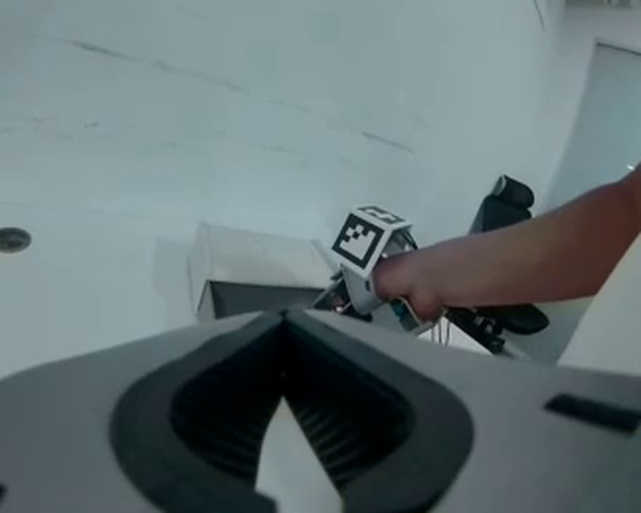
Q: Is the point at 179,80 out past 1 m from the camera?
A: No.
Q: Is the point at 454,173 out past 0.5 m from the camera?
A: Yes.
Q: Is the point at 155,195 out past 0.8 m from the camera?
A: No.
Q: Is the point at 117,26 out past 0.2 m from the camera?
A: Yes.
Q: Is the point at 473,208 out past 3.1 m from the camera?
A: No.
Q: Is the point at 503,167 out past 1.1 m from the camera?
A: Yes.
